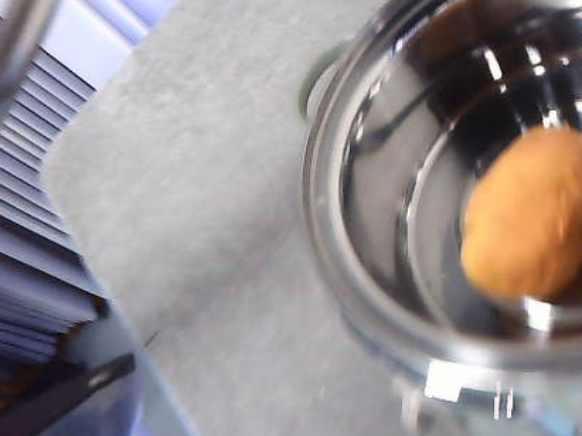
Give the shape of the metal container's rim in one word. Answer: Round
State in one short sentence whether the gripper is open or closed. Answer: It isn't clear from this photo whether the gripper is open or closed.
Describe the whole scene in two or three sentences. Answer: A shiny metal bowl holding an orange-brown, rounded lump sits on a grey surface with a rounded corner. Beyond the edge of the surface, there is a bluish ribbed or slatted area and some dark objects at the lower left. The image is somewhat blurry.
point 483,48 further than 6.5 in from cam
Yes or no? Answer: Yes.
quick q: point 223,23 farther from cam than point 424,184? Yes or no? Answer: Yes.
Depth check: which is nearer the camera, the golden-brown potato at pixel 534,211 or point 187,378? Answer: golden-brown potato at pixel 534,211
How much larger is the depth of point 333,319 than that of point 13,21 in inches? Just the number. Answer: 6.9
